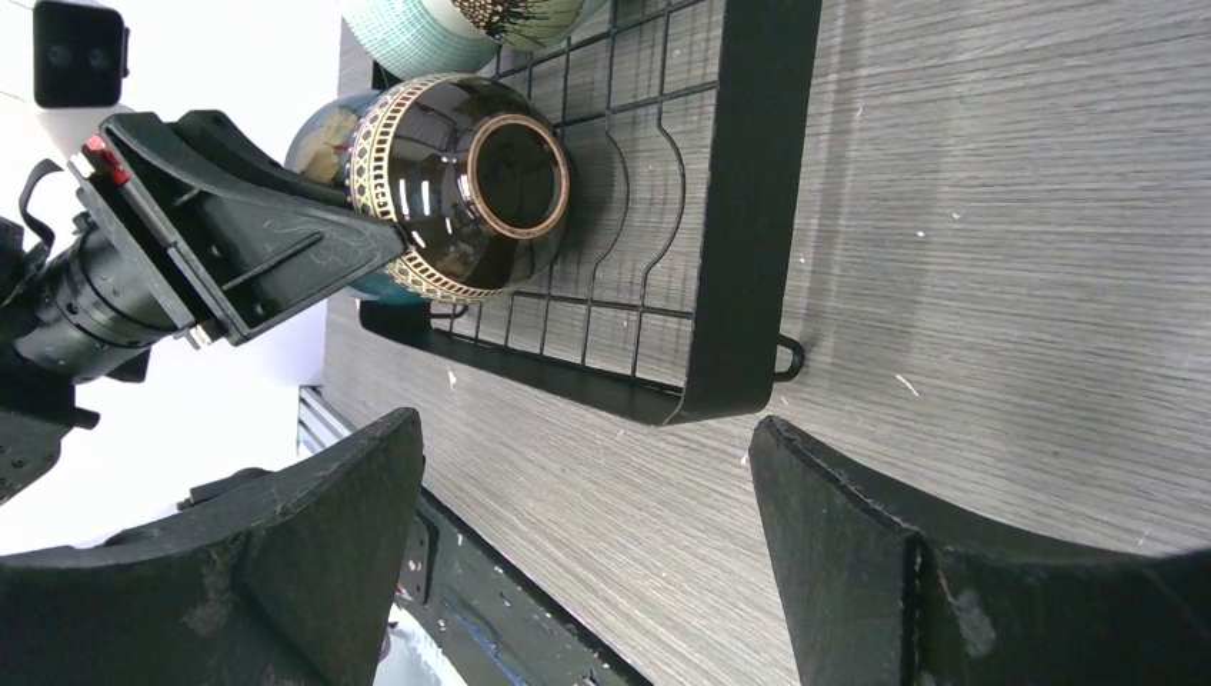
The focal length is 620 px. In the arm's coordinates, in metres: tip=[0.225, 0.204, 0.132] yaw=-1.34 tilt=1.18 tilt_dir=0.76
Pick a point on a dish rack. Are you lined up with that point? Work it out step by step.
Dish rack: at (637, 329)
Where the gripper would land, going straight down: (845, 410)
Gap right in the image: about -0.107 m
Gap up in the image: about 0.037 m
Image right, in the arm's axes = (cos(yaw), sin(yaw)) = (cos(-1.34), sin(-1.34)) = (0.229, -0.973)
Image up, in the arm's axes = (-sin(yaw), cos(yaw)) = (0.973, 0.229)
Move = gap right * image right + gap up * image up = -0.107 * (0.229, -0.973) + 0.037 * (0.973, 0.229) = (0.011, 0.113) m
New position = tip + move = (0.225, 0.204) + (0.011, 0.113) = (0.236, 0.317) m
Distance to move = sqrt(0.011^2 + 0.113^2) = 0.114 m
Lined up (within 0.02 m)? 0.114 >= 0.02, so no
